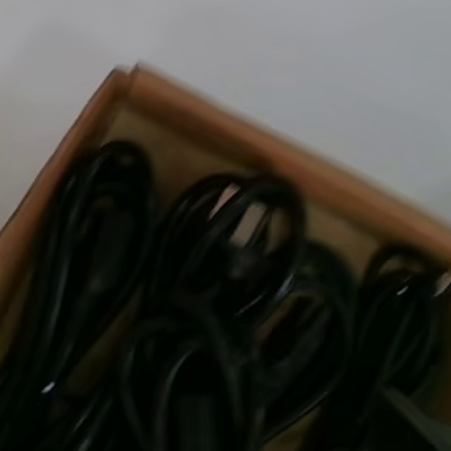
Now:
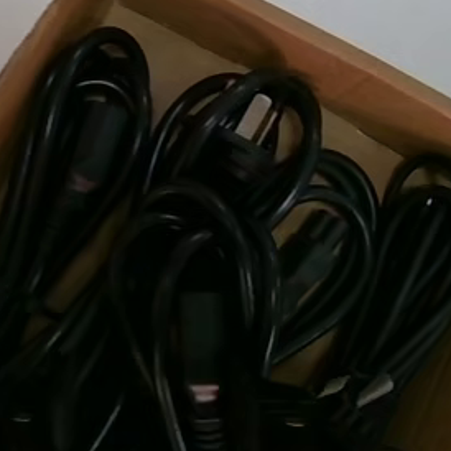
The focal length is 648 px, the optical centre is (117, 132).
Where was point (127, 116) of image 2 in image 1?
[136, 221]
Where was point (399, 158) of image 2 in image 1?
[376, 245]
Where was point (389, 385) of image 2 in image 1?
out of view
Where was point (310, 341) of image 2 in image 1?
[299, 416]
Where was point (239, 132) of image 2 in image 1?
[235, 240]
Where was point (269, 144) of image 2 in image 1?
[261, 241]
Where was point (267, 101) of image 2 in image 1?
[260, 209]
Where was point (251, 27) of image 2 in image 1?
[244, 144]
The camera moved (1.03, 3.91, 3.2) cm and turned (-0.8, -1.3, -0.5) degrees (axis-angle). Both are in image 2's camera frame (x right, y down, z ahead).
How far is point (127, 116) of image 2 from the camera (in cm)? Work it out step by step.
In image 1: (136, 221)
Lens distortion: small
With the camera's turn undone = (136, 221) rotated by (0.8, 1.3, 0.5) degrees = (150, 212)
Disparity in y = 212 - 116 = 96 px
Pixels from centre = 212 - 132 = 80 px
Depth = (focal length · move down - pixels from centre · move ahead) / disparity = (648 · 3.91 - 80 · 3.2) / 96 = (2533.68 - 256) / 96 = 2277.68 / 96 = 23.7 cm
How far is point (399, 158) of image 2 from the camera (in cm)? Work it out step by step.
In image 1: (376, 245)
Lens distortion: small
With the camera's turn undone = (376, 245) rotated by (0.8, 1.3, 0.5) degrees = (392, 239)
Disparity in y = 239 - 158 = 81 px
Pixels from centre = 239 - 132 = 107 px
Depth = (focal length · move down - pixels from centre · move ahead) / disparity = (648 · 3.91 - 107 · 3.2) / 81 = (2533.68 - 342.4) / 81 = 2191.28 / 81 = 27.1 cm
